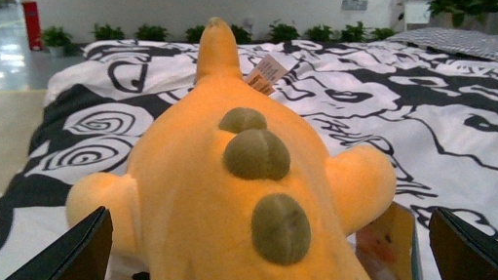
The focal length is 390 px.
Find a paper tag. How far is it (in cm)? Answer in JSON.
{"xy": [265, 74], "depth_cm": 29.5}
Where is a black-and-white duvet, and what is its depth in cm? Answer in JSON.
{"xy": [470, 121], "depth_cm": 58.4}
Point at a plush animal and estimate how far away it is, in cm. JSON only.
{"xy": [255, 190], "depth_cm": 11.8}
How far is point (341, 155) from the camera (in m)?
0.224
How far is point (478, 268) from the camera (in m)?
0.084
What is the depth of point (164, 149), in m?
0.188
